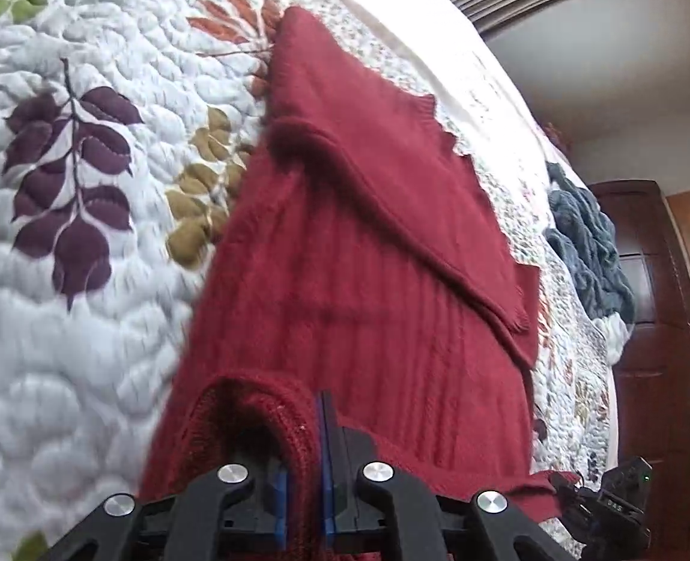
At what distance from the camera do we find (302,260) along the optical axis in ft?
0.599

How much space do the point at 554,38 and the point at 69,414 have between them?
83.10 inches

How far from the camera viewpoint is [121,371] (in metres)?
0.104

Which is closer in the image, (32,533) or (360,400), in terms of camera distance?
(32,533)

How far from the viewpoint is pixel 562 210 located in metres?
0.970

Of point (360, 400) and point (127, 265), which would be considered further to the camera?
point (360, 400)

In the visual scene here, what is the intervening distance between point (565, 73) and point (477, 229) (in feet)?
6.092

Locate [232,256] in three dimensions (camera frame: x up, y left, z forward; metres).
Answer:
(0.010, 0.046, 0.147)

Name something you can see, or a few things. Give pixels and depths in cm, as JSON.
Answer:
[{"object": "red sweater", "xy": [381, 282], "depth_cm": 23.4}, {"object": "quilted bed", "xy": [3, 258], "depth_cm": 7.9}]

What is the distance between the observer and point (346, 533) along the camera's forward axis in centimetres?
6.1

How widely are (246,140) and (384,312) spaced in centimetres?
13.1

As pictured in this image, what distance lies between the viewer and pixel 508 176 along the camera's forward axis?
0.692m

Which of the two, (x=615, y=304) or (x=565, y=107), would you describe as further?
(x=565, y=107)

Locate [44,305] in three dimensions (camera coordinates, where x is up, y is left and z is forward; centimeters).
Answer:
(-0.6, 9.3, 8.7)

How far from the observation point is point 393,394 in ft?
0.707

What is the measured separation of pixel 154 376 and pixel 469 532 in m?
0.111

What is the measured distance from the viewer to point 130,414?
0.103 metres

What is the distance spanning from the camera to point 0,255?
79 millimetres
